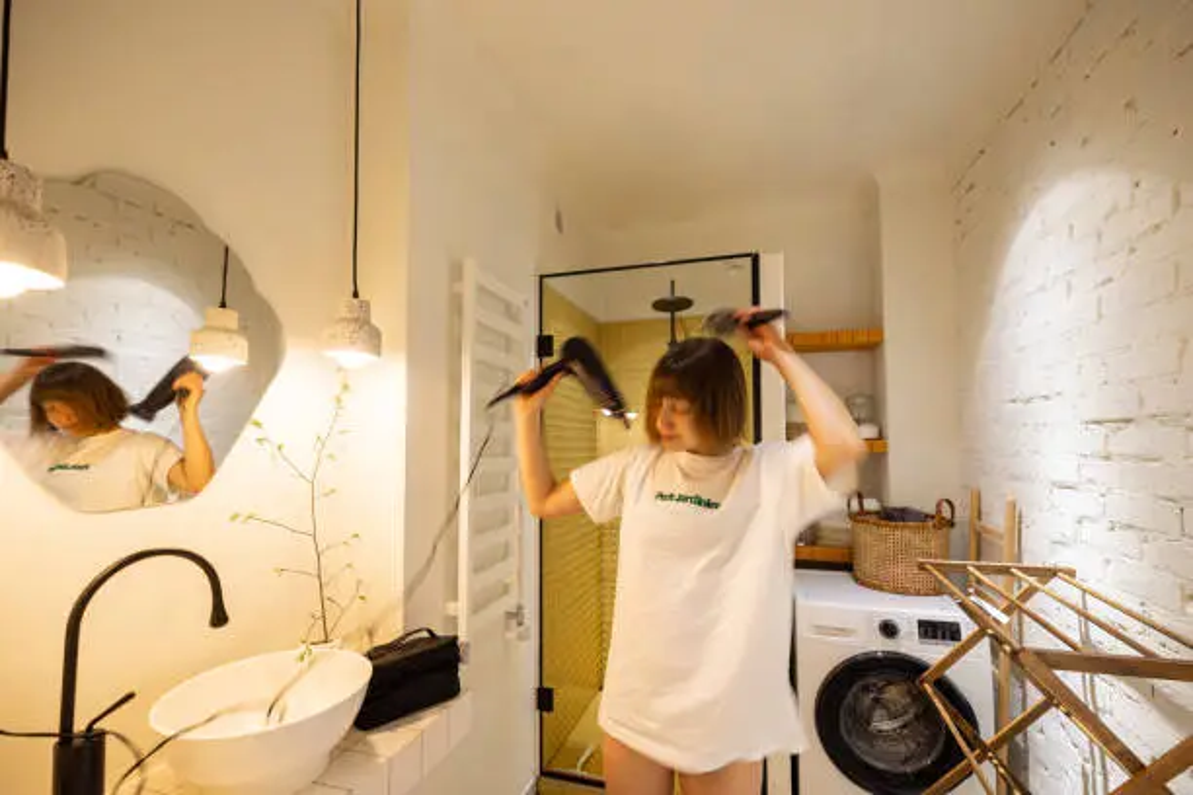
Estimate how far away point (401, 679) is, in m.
1.095
